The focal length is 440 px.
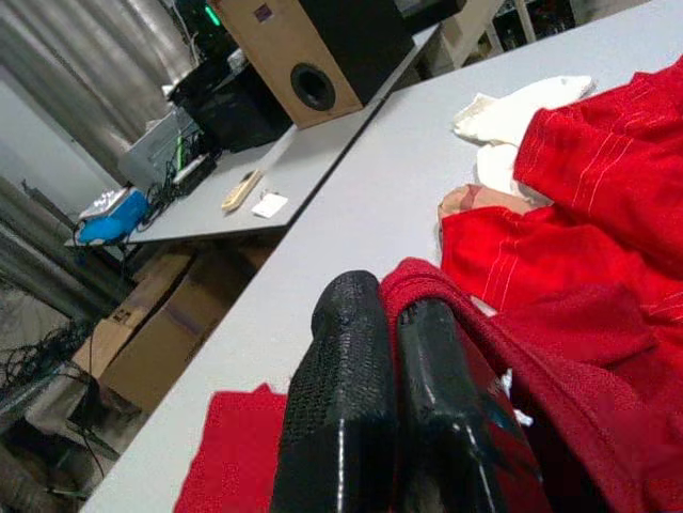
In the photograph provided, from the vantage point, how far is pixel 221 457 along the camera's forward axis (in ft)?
1.27

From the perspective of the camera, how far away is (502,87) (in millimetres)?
645

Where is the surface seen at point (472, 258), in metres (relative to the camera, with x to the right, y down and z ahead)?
(0.107, 0.000, 0.367)

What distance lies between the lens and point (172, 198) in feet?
4.23

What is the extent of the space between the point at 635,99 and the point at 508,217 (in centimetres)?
17.4

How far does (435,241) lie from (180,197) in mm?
994

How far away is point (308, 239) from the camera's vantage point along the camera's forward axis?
0.65m

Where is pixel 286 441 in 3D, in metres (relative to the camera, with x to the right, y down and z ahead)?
(-0.008, 0.026, 0.060)

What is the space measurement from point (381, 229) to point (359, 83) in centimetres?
46.6

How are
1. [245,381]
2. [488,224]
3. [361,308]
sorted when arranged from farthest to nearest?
[245,381]
[488,224]
[361,308]

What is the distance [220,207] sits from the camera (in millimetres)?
989

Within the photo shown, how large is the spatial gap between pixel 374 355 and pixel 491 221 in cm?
34.4

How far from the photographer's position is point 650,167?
0.29 meters

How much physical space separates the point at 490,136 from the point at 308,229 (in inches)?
11.55

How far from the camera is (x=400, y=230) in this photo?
0.53 m

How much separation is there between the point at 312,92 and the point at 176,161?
0.62 meters

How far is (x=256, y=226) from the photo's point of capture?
2.618 feet

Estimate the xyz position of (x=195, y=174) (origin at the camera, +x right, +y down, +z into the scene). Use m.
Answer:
(-0.438, -0.241, 1.257)

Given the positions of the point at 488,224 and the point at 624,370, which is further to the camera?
the point at 488,224

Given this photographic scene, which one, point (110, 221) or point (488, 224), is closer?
point (488, 224)

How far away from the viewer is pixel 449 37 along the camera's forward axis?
1079mm

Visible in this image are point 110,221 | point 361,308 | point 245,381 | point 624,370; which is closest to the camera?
point 361,308

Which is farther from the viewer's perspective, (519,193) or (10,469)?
(10,469)
